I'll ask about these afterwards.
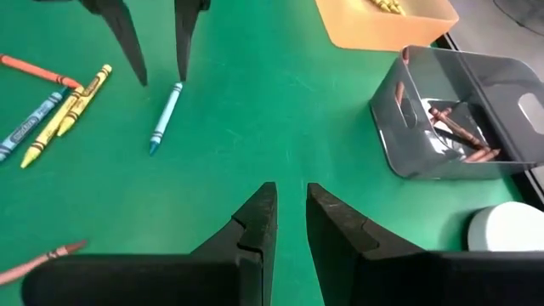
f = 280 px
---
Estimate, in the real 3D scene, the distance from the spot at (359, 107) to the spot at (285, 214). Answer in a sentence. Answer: The distance of the spot at (359, 107) from the spot at (285, 214) is about 7.2 in.
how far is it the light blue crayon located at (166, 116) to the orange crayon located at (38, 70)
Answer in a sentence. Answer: As the crow flies, the light blue crayon located at (166, 116) to the orange crayon located at (38, 70) is 5.3 in.
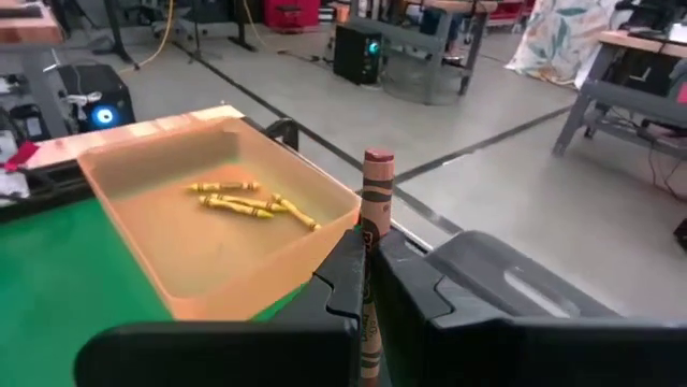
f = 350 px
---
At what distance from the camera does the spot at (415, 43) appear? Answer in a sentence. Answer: Looking through the camera, the spot at (415, 43) is about 122.0 in away.
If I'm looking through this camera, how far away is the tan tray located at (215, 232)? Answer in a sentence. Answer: Looking through the camera, the tan tray located at (215, 232) is about 14.8 in away.
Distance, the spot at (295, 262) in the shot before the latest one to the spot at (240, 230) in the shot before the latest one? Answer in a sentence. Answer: distance from the spot at (295, 262) in the shot before the latest one to the spot at (240, 230) in the shot before the latest one is roughly 7.9 in
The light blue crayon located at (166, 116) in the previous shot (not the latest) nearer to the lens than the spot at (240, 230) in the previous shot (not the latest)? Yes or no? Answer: no
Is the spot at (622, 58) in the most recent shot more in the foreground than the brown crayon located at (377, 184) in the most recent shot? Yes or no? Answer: no
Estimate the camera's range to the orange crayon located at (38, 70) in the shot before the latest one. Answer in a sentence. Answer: Relative to the camera, the orange crayon located at (38, 70) in the shot before the latest one sits at a depth of 10.8 in.
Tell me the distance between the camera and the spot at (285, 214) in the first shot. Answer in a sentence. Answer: The camera sees the spot at (285, 214) in the first shot at a depth of 10.6 in.
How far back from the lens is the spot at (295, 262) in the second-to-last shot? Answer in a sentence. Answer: The spot at (295, 262) in the second-to-last shot lies at roughly 9.8 in from the camera.
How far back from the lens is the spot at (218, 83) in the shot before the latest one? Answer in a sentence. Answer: The spot at (218, 83) in the shot before the latest one lies at roughly 12.8 in from the camera.
